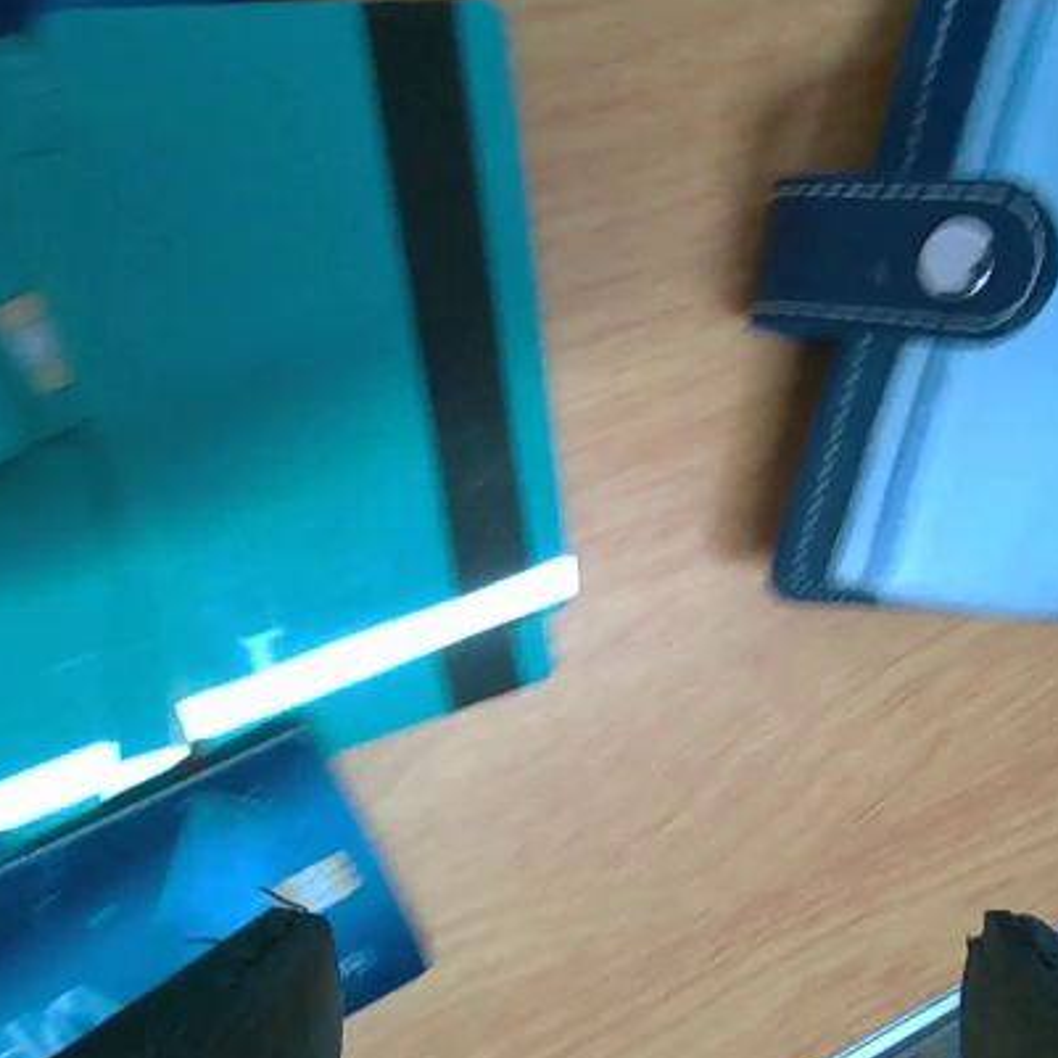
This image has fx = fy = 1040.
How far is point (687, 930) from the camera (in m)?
0.202
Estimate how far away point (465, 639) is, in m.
0.159
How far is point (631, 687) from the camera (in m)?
0.177
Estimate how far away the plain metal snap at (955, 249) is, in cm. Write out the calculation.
True size ≈ 1.0 cm
Opposite edges: (955, 217), (955, 296)
Apparent size = 296 − 217 = 79 px
Distance = focal length × true size ÷ apparent size = 1040 × 1.0 ÷ 79 = 13.2 cm
